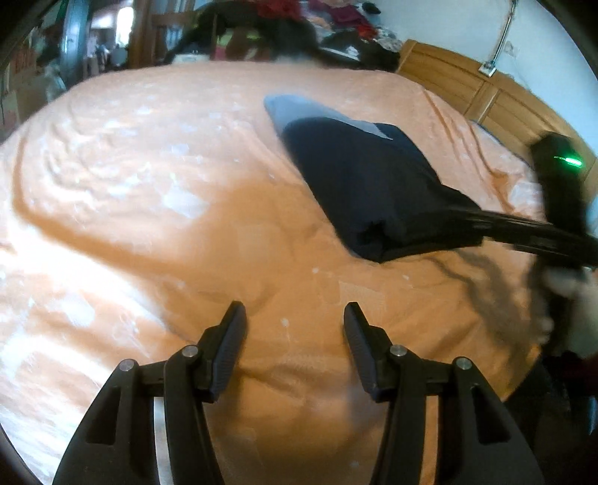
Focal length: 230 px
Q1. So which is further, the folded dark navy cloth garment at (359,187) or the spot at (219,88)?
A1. spot at (219,88)

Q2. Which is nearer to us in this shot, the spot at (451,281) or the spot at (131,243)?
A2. spot at (131,243)

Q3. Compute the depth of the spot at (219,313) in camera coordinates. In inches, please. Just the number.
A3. 5.4

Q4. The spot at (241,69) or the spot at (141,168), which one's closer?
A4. spot at (141,168)

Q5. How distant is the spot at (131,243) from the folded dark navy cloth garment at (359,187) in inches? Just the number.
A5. 8.3

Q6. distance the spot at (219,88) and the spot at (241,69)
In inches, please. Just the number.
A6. 15.1

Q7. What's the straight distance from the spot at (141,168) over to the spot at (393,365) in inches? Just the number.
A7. 10.9

